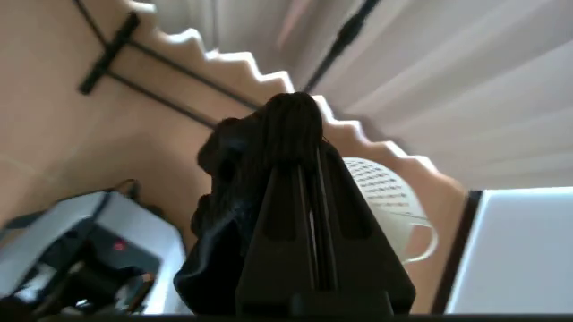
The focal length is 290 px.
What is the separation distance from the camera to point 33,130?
1017 mm

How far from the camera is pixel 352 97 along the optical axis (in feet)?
3.90

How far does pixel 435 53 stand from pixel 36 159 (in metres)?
1.34

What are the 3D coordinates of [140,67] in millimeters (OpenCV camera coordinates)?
(-596, -383, 1169)

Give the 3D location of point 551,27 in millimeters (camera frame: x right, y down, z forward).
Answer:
(546, -276, 587)

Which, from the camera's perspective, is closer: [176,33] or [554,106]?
[554,106]

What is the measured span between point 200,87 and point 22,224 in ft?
2.46

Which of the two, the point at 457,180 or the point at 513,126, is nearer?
the point at 513,126

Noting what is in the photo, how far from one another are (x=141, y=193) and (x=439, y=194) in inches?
52.30

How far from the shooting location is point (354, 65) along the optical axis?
999 millimetres

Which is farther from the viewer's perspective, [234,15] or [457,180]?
[457,180]

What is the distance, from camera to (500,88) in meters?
0.79

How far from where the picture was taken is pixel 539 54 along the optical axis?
0.65 metres

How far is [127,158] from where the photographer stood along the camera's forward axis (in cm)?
108.5

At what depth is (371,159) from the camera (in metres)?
1.35

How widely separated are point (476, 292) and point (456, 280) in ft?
0.40

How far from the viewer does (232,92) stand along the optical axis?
48.81 inches

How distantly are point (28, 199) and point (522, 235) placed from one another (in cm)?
178.0

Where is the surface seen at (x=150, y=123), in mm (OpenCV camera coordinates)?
(-534, -147, 1134)

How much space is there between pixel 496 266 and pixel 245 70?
129.9 centimetres

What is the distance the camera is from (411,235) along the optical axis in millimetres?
1029
